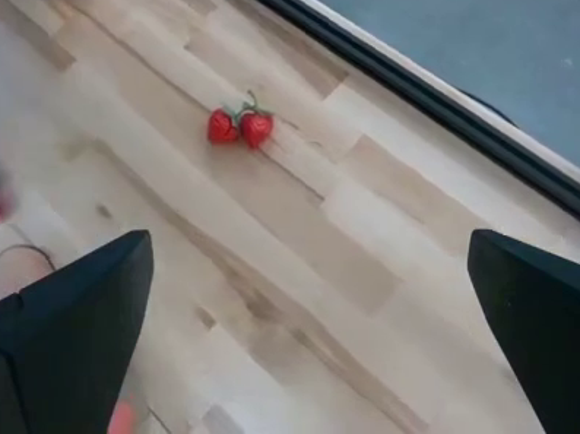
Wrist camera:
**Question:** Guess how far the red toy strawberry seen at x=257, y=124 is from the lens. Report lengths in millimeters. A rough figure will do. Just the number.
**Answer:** 448

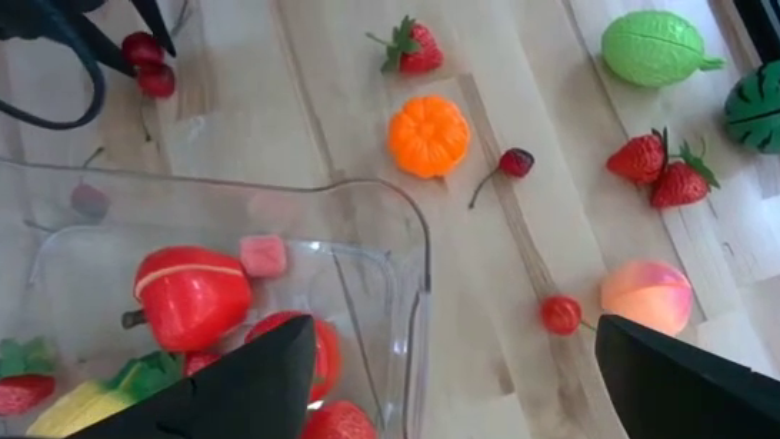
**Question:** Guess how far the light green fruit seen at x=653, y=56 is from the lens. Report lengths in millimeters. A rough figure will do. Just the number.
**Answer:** 312

